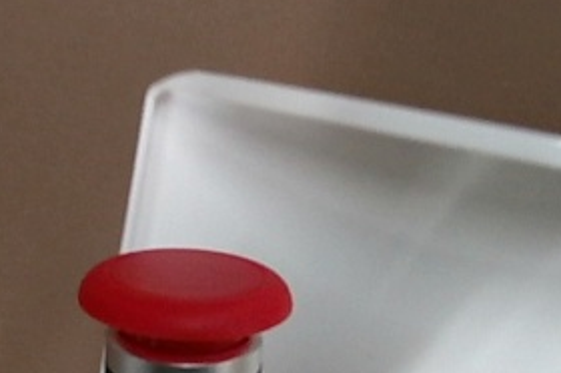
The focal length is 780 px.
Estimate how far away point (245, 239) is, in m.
0.298
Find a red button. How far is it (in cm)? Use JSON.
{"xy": [187, 301], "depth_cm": 13.4}
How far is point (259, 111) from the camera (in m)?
0.311
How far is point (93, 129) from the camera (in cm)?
32.7
